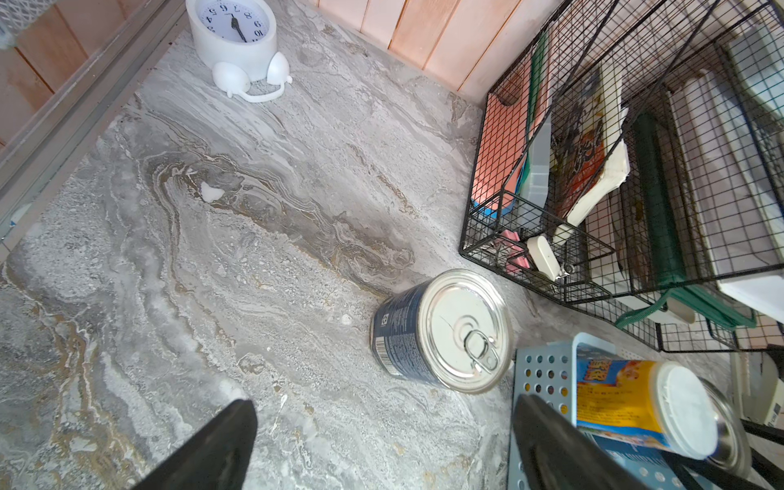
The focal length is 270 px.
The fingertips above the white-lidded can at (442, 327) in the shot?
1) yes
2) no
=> 2
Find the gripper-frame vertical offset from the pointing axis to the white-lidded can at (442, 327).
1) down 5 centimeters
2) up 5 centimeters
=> 1
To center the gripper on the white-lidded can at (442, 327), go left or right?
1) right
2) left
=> 1
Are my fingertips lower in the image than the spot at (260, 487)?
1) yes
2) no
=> 2
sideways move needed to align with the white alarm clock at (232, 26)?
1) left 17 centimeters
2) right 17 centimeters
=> 1
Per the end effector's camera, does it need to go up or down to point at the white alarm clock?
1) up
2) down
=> 1
